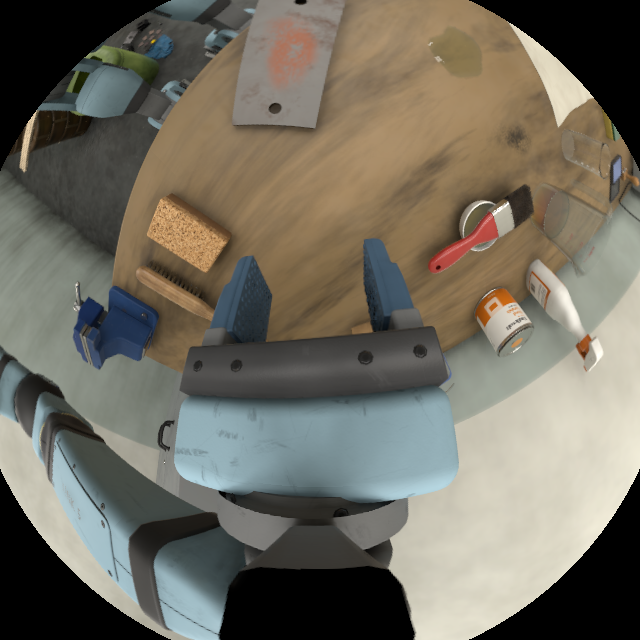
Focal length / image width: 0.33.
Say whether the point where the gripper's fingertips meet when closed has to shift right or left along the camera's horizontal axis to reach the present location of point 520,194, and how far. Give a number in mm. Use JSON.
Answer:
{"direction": "right", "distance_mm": 291}

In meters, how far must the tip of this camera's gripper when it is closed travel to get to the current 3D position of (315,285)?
0.206

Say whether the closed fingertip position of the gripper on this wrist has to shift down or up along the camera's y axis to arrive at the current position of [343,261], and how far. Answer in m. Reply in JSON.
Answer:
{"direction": "up", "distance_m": 0.055}

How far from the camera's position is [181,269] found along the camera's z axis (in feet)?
0.929

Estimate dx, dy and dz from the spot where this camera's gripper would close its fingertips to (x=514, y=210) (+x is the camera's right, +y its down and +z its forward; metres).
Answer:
(0.285, -0.127, 0.057)

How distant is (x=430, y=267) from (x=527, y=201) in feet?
0.675

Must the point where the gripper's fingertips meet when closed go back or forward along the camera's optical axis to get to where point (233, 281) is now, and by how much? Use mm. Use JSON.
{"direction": "back", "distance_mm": 24}

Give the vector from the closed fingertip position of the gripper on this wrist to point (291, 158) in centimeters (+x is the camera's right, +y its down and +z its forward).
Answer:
(-2.8, -15.3, 6.4)

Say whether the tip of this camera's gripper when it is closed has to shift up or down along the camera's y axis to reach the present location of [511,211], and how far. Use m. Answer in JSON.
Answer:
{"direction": "up", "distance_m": 0.124}

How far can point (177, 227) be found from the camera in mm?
207

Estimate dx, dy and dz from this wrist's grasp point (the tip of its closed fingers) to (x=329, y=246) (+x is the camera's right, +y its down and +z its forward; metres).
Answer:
(0.018, -0.071, 0.156)

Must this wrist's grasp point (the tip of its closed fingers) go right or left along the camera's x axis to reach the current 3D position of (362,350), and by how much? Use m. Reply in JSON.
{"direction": "right", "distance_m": 0.018}

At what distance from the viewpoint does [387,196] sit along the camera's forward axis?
9.11 inches

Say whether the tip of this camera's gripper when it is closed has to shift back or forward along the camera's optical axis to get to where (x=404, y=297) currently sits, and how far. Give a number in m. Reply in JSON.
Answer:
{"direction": "back", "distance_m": 0.046}

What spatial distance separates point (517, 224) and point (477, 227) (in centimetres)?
8.3

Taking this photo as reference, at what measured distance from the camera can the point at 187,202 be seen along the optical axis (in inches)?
8.28

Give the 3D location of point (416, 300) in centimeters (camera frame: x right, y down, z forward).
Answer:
(18.1, -3.7, 37.1)

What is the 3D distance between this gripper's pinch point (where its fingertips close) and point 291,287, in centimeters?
20.9

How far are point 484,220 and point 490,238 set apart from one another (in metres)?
0.033

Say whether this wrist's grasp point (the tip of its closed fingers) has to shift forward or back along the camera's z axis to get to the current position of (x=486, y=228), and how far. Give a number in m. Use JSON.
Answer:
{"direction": "forward", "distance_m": 0.087}
